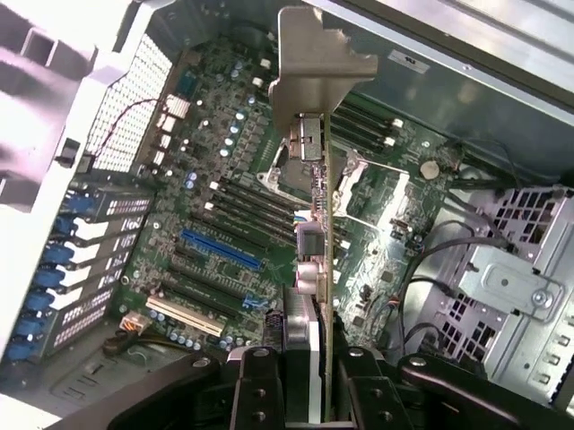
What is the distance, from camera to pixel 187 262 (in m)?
0.38

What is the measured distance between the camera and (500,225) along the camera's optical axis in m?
0.37

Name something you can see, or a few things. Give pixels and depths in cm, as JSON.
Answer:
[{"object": "green printed motherboard", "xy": [224, 180], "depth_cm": 36.3}]

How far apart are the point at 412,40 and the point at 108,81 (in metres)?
0.20

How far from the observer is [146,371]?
1.087 feet

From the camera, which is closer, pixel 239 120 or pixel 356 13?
pixel 356 13

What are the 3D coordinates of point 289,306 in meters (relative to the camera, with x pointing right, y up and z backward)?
(0.001, -0.033, -0.132)

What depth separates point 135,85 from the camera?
0.28 m

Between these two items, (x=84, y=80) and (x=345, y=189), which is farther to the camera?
(x=345, y=189)

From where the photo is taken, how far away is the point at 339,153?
372mm

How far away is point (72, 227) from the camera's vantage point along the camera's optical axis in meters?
0.27

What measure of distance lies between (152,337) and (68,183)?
0.21 m

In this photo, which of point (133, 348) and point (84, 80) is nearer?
point (84, 80)

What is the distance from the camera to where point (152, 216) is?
1.247 ft

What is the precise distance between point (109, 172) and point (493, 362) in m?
0.37

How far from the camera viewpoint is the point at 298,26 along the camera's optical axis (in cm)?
9.3

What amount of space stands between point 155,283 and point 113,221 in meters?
0.10

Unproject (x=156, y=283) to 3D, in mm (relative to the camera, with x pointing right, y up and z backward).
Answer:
(-141, -70, -384)
